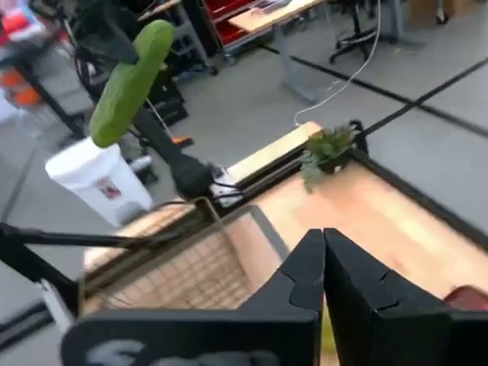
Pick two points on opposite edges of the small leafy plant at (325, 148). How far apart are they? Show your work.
True span ≈ 15.0 cm
Edge pixels: (303, 177), (342, 126)
Span in the image = √((342 − 303)² + (177 − 126)²) = 64 px
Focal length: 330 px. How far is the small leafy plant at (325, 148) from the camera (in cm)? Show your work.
Depth = focal length × true span ÷ span in the image = 330 × 15.0 ÷ 64 = 77.3 cm
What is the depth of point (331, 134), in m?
0.73
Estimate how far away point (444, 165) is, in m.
1.85
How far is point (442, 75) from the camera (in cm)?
250.5
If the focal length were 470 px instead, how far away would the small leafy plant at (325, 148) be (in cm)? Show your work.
Depth = focal length × true span ÷ span in the image = 470 × 15.0 ÷ 64 = 110.2 cm
